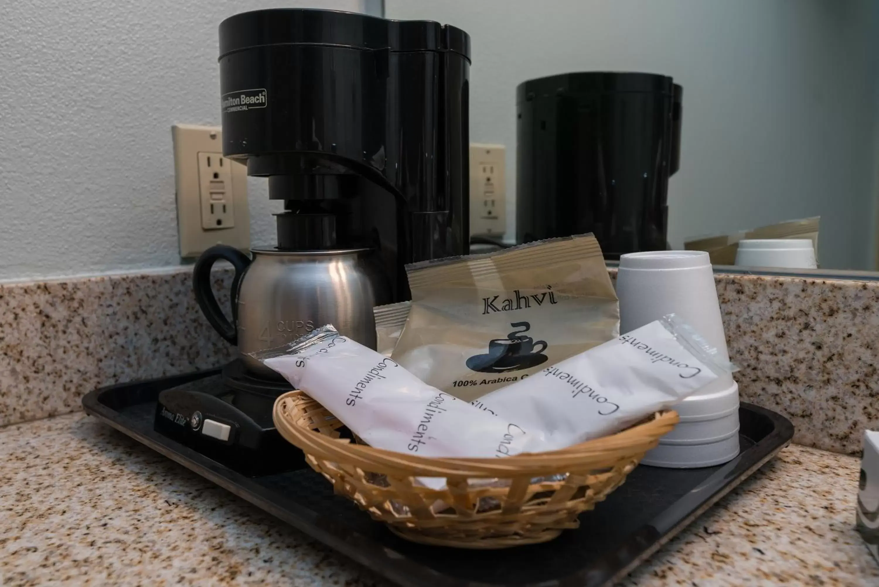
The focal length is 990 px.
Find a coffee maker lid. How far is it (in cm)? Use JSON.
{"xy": [337, 31], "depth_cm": 62.7}
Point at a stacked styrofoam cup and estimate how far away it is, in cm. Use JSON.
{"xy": [701, 312], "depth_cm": 58.4}
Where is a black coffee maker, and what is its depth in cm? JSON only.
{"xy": [331, 185], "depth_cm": 66.3}
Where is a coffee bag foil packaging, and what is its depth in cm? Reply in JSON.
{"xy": [506, 313], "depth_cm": 60.8}
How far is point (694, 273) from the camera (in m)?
0.584
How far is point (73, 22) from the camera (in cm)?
71.9
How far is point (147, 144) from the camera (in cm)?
76.7
